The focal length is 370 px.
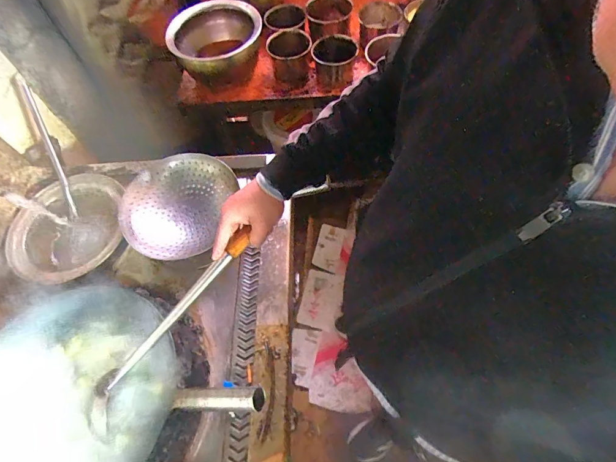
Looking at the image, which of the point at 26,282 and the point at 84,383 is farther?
the point at 26,282

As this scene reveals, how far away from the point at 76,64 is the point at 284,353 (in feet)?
3.825

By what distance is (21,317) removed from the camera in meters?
0.663

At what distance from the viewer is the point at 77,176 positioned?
3.104 ft

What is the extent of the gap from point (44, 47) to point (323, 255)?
1229mm

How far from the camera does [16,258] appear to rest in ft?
2.817

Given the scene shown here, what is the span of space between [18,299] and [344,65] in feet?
3.281

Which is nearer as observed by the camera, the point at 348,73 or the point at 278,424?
the point at 278,424

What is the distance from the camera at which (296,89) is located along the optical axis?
1160 mm

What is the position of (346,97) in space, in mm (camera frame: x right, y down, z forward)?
(54, -193, 522)

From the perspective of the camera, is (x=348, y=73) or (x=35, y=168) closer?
(x=35, y=168)

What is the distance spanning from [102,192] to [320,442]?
1098mm

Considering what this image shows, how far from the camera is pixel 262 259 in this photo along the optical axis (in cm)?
85.8

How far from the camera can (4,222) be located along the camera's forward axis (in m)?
0.877

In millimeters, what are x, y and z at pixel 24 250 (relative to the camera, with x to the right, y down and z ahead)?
(-688, 46, 869)

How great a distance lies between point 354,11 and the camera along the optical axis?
1.193 metres

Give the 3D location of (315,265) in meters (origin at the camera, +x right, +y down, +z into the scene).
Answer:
(0.032, 0.147, 1.613)

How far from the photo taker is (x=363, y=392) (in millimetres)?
1383

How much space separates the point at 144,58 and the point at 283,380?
111.1 cm

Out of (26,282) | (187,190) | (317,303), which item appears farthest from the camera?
(317,303)

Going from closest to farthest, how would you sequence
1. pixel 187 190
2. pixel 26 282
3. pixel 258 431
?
pixel 258 431, pixel 26 282, pixel 187 190

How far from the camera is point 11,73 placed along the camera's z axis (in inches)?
38.18
